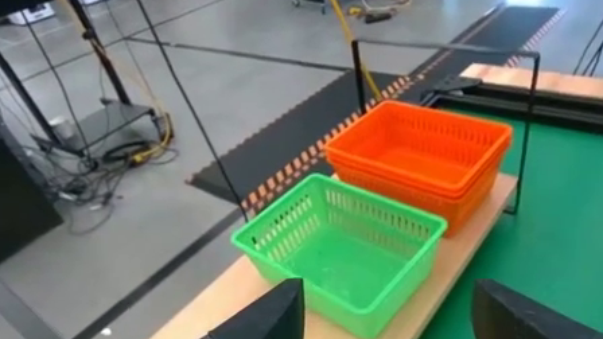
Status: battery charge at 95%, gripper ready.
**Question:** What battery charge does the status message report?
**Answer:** 95%

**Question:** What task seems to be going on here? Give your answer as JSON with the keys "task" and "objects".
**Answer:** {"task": "handling or sorting plastic baskets with a gripper", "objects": ["green basket", "orange baskets"]}

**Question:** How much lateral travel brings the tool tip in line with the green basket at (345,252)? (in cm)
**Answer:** left 1.4 centimeters

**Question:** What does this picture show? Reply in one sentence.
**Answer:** Brightly coloured plastic baskets, one green and the others orange, sit on a light wooden ledge beside a green surface, with dark gripper fingers at the bottom edge and a grey floor with cables and black mats behind.

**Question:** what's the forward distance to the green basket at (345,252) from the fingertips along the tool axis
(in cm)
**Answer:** ~29.1 centimeters

